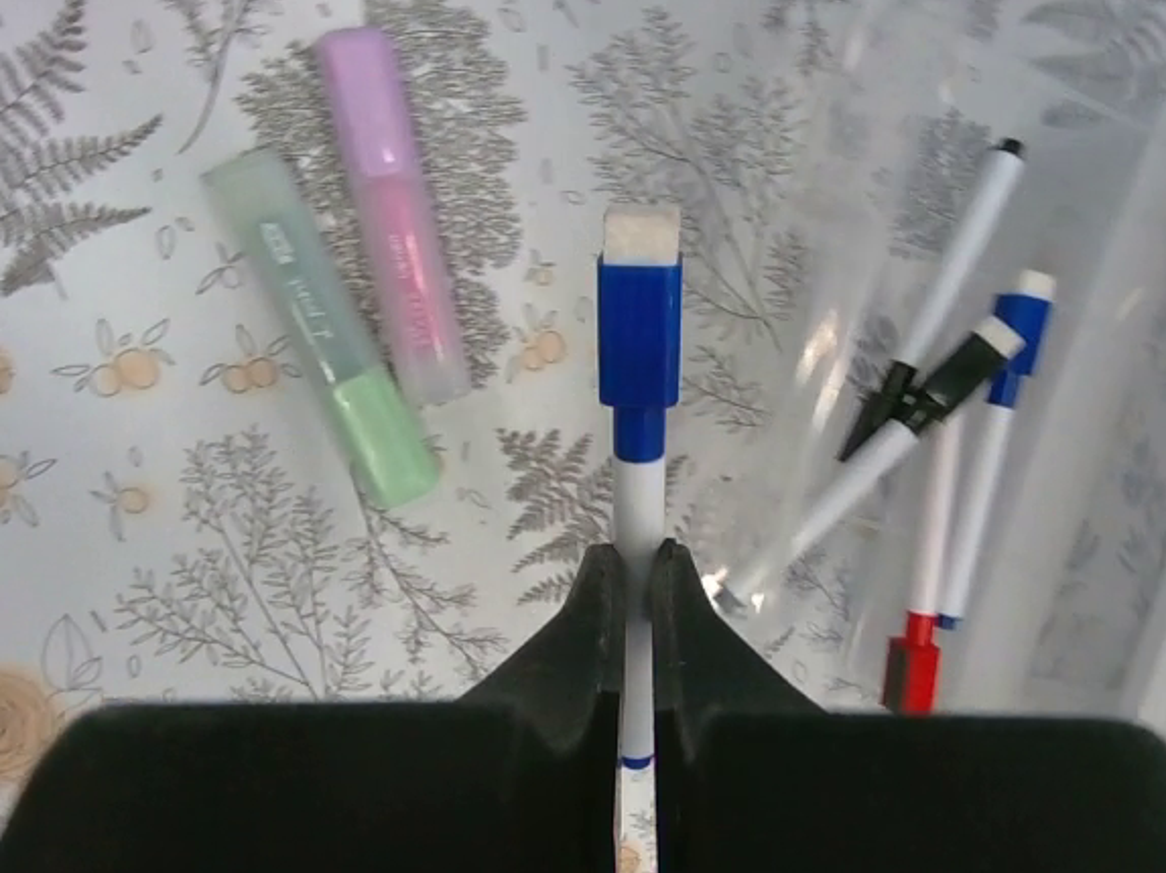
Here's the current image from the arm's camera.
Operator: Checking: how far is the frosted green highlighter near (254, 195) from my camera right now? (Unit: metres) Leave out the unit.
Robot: 0.243
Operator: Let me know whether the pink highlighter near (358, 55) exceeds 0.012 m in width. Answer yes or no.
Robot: yes
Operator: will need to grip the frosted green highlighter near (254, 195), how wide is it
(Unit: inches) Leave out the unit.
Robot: 0.9
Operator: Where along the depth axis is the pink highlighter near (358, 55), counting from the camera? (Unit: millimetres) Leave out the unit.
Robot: 238
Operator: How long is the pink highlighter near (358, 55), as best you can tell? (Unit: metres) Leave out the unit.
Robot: 0.116
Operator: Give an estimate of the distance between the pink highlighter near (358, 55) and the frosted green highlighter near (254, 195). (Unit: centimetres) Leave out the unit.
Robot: 5.3
